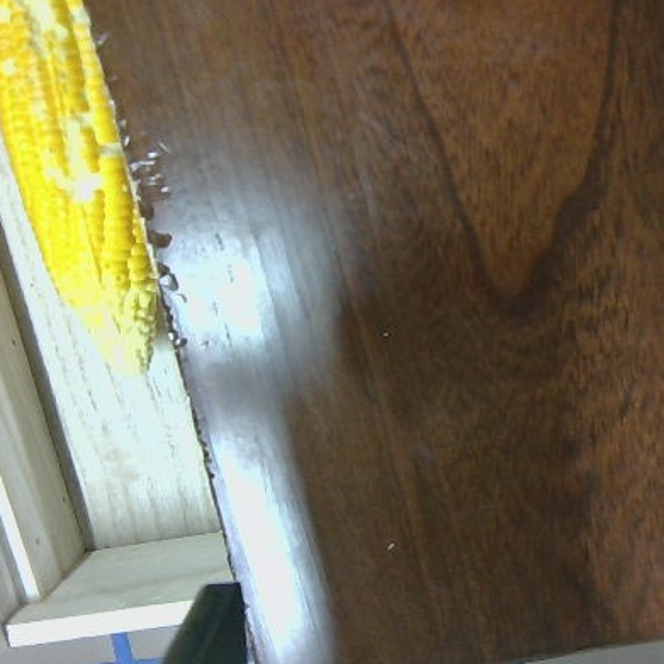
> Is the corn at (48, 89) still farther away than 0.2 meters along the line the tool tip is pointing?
No
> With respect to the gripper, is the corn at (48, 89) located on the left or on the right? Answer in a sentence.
To reach the corn at (48, 89), the hand has to go left.
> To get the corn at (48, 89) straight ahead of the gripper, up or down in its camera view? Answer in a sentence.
For the jaws to point directly at the corn at (48, 89), the camera frame direction is up.
